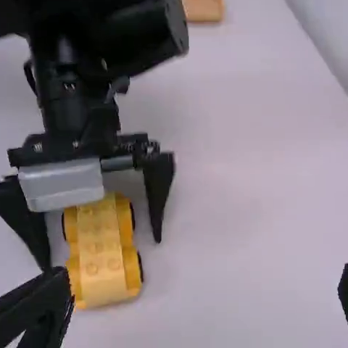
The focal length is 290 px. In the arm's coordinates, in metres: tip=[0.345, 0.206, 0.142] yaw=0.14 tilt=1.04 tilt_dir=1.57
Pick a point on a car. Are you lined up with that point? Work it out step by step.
Car: at (99, 254)
Going straight down, the gripper lands at: (159, 329)
Error right in the picture ≈ -0.055 m
Error up in the picture ≈ 0.049 m
Picture right, in the arm's axes = (cos(yaw), sin(yaw)) = (cos(0.14), sin(0.14)) = (0.990, 0.140)
Picture up, in the arm's axes = (-sin(yaw), cos(yaw)) = (-0.140, 0.990)
Move = error right * picture right + error up * picture up = -0.055 * (0.990, 0.140) + 0.049 * (-0.140, 0.990) = (-0.061, 0.041) m
Goal = tip + move = (0.345, 0.206) + (-0.061, 0.041) = (0.284, 0.247) m
Length of the move = sqrt((-0.061)^2 + 0.041^2) = 0.073 m
Lined up (within 0.02 m)? 0.073 >= 0.02, so no
